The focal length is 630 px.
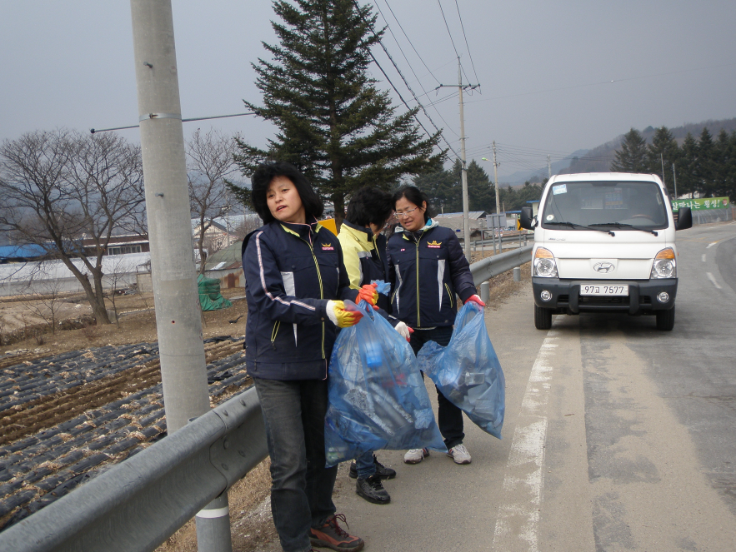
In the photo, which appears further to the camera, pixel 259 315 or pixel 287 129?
pixel 287 129

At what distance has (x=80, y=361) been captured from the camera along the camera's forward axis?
17.2m

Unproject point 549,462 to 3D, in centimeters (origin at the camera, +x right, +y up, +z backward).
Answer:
(117, -120, -407)

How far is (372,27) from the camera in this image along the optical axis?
102 ft

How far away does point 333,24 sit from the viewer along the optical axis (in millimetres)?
30819

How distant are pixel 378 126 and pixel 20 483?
85.6ft

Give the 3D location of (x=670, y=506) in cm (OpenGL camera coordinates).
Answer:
(162, -123, -336)

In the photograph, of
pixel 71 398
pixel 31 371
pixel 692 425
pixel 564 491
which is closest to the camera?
pixel 564 491

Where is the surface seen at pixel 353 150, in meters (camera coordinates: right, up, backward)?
(-0.67, 5.96, -29.82)

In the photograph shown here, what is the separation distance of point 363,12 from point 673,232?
2623cm

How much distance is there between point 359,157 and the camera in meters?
30.5

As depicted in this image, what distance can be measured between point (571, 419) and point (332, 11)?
2949 centimetres

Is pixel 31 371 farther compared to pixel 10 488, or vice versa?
pixel 31 371

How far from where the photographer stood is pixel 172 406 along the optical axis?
9.75 ft

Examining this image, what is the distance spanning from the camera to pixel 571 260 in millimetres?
8168

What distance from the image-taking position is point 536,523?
10.7 ft

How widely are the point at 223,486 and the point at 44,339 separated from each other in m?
26.9

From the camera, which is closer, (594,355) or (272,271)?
(272,271)

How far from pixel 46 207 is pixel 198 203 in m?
9.22

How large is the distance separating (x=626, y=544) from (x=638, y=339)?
5.58 m

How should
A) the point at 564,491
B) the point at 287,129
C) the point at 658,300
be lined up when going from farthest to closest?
1. the point at 287,129
2. the point at 658,300
3. the point at 564,491

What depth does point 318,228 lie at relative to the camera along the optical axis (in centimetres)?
309

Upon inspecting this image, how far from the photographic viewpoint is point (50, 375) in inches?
586
